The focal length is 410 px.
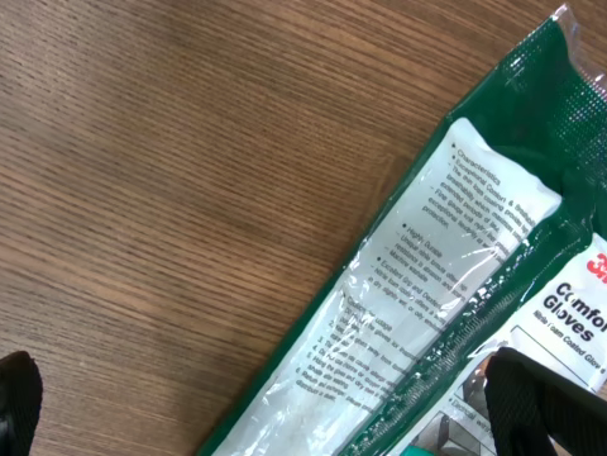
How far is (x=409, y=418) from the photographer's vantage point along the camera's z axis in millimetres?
170

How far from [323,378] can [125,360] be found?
0.08 metres

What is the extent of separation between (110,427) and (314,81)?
158 millimetres

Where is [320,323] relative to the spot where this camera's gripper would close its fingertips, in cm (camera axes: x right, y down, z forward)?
(1.4, 0.1, 5.8)

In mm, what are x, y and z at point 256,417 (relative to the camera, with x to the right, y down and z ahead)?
(-19, 73, 157)

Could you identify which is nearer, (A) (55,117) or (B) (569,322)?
(A) (55,117)

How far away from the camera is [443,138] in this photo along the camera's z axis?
155mm

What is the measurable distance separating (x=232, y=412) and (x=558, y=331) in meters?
0.14

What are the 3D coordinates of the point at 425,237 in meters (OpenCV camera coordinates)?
(0.045, 0.004, 0.156)

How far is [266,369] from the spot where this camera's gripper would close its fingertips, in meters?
0.07

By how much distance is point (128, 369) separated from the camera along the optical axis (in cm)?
15.7

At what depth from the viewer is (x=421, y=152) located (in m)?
0.16

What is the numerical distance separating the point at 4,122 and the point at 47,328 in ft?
0.25

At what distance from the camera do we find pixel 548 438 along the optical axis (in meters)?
0.07

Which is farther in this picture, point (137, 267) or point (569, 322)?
point (569, 322)

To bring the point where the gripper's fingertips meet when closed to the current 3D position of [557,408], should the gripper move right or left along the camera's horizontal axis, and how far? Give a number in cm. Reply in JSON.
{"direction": "right", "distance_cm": 5.0}

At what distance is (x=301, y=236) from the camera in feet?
0.53

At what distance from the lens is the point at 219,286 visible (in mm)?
158

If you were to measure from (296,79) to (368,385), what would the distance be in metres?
0.12

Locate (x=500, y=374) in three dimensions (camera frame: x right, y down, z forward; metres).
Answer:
(0.039, 0.029, 0.083)

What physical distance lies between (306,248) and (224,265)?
1.28 inches

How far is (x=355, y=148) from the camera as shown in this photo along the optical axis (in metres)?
0.16

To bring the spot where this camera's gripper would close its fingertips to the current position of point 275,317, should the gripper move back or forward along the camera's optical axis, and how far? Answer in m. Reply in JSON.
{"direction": "forward", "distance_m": 0.069}

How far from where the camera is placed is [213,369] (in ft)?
0.54
